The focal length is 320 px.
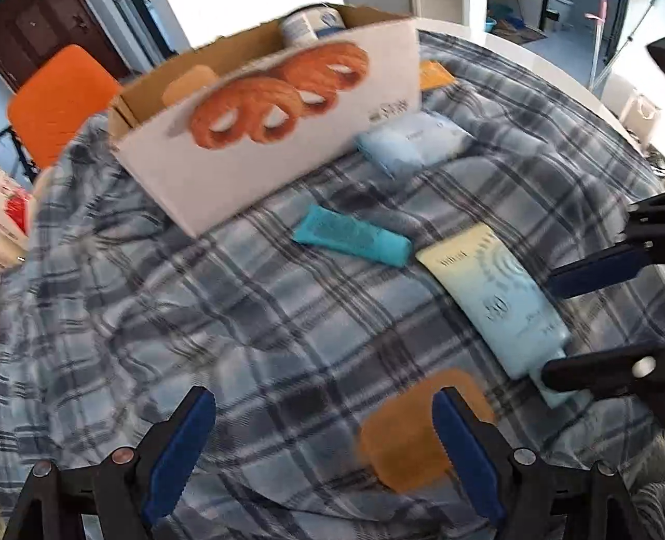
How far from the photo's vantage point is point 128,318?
0.576 ft

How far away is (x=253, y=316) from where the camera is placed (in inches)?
6.50

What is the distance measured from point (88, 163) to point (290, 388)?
0.42 metres

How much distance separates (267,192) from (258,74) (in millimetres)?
88

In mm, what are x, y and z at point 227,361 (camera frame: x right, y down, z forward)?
(-53, 45, 149)

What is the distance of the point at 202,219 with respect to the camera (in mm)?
208

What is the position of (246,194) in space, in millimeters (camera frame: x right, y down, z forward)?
(-60, -54, 214)

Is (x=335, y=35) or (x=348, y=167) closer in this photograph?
(x=335, y=35)

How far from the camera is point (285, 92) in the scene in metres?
0.17

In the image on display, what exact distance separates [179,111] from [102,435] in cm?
19.9

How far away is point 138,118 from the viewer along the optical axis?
0.23m

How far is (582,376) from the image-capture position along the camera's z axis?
0.311 feet

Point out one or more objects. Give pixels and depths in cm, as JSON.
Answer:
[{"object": "cardboard box", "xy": [267, 125], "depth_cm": 18.5}, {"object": "orange soap case", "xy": [412, 436], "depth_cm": 11.6}, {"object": "plaid cloth", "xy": [231, 327], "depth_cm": 16.2}, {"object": "teal tube", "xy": [353, 237], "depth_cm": 17.5}, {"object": "light blue wipes pack", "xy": [410, 143], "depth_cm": 20.6}, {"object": "large pale blue tube", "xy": [496, 299], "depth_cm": 13.8}]

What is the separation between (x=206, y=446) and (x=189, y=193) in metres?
0.15

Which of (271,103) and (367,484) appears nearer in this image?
(367,484)

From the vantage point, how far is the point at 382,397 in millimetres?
130

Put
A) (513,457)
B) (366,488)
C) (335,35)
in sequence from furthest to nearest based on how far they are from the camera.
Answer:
1. (335,35)
2. (366,488)
3. (513,457)

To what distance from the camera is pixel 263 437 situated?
0.407 ft
